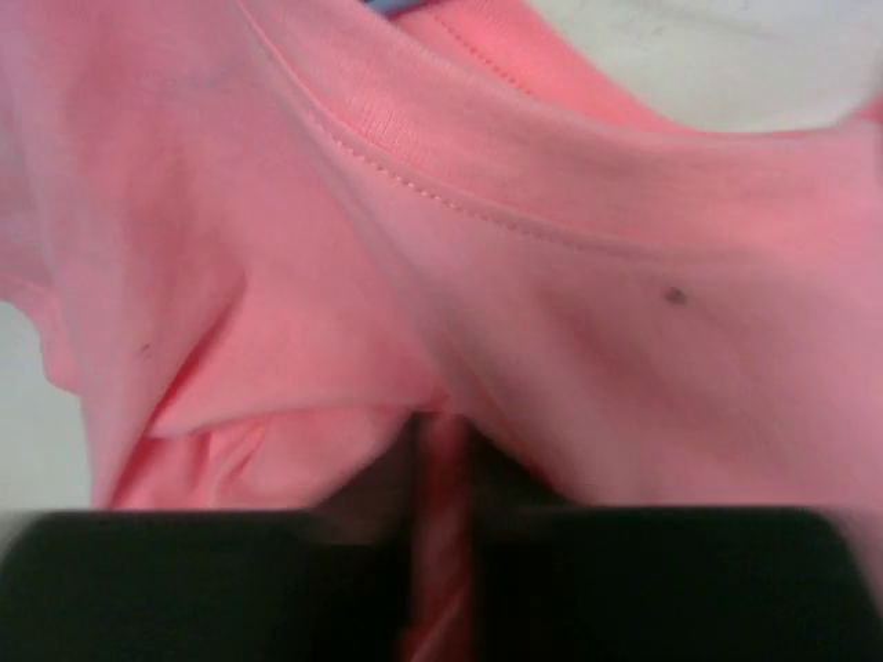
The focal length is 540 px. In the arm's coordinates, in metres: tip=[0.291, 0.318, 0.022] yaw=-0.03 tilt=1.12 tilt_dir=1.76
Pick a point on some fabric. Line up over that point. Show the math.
Fabric: pixel (298, 224)
Going straight down, the gripper lands at: (441, 419)
Offset right in the picture ~ -0.040 m
Offset up in the picture ~ 0.059 m
Picture right, in the arm's axes = (cos(yaw), sin(yaw)) = (cos(-0.03), sin(-0.03)) = (1.000, -0.030)
Picture up, in the arm's axes = (-sin(yaw), cos(yaw)) = (0.030, 1.000)
Move = offset right * picture right + offset up * picture up = -0.040 * (1.000, -0.030) + 0.059 * (0.030, 1.000) = (-0.038, 0.060) m
New position = tip + move = (0.291, 0.318) + (-0.038, 0.060) = (0.253, 0.378) m
Distance to move = sqrt((-0.038)**2 + 0.060**2) = 0.071 m
Already lined up (within 0.02 m)? 0.071 >= 0.02, so no
